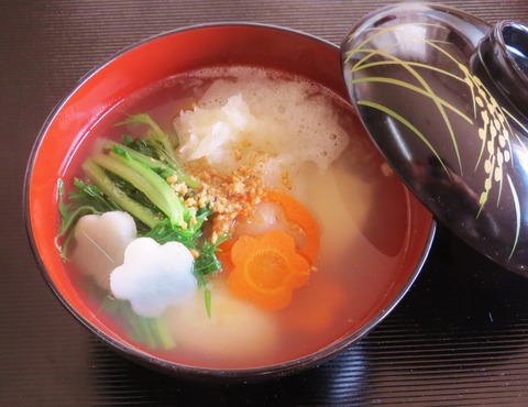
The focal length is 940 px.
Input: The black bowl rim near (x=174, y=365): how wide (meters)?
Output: 0.101 m
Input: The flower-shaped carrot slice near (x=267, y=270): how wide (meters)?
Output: 0.024 m
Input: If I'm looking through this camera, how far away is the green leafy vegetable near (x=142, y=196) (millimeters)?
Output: 304 mm
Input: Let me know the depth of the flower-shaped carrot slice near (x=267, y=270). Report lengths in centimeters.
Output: 29.6 cm
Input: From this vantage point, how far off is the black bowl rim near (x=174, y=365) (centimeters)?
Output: 25.6 cm
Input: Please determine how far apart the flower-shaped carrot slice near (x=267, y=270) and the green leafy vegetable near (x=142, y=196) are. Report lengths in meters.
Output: 0.047 m
